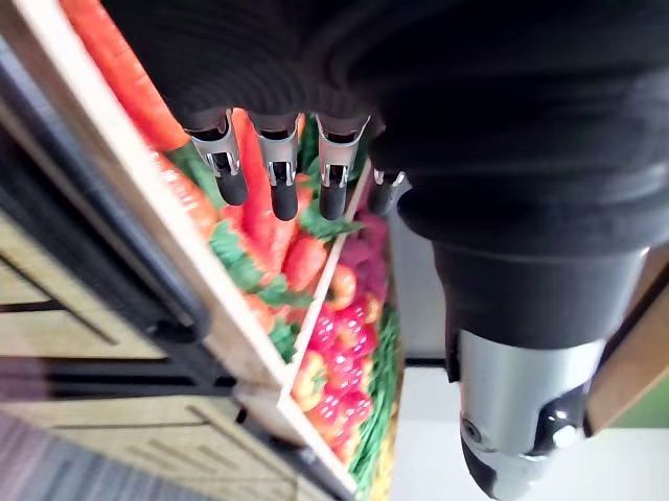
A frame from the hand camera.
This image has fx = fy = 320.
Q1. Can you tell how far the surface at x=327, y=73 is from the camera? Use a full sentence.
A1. The depth of the surface at x=327, y=73 is 6.4 centimeters.

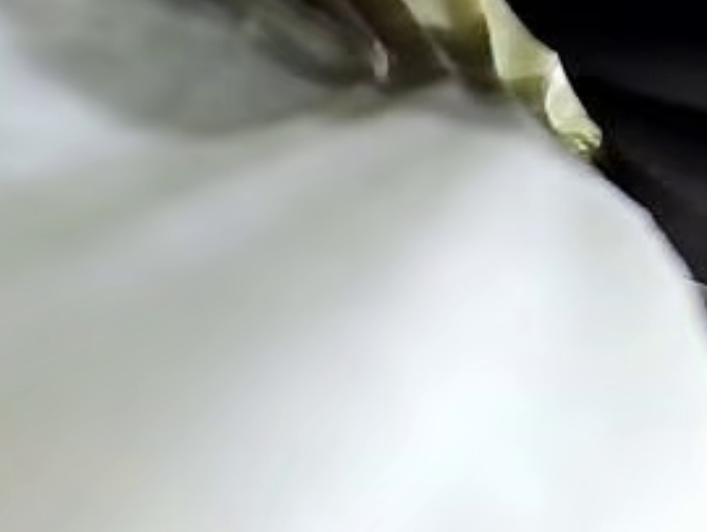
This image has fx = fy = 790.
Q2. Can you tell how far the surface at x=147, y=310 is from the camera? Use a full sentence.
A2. The depth of the surface at x=147, y=310 is 7.3 centimeters.

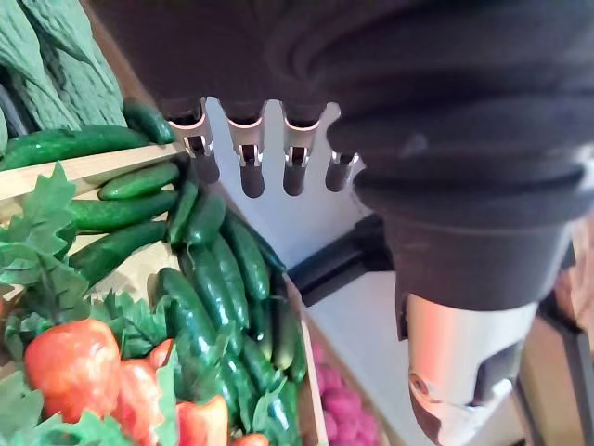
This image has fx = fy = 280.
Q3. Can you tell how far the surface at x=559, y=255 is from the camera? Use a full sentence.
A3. The depth of the surface at x=559, y=255 is 7.3 centimeters.

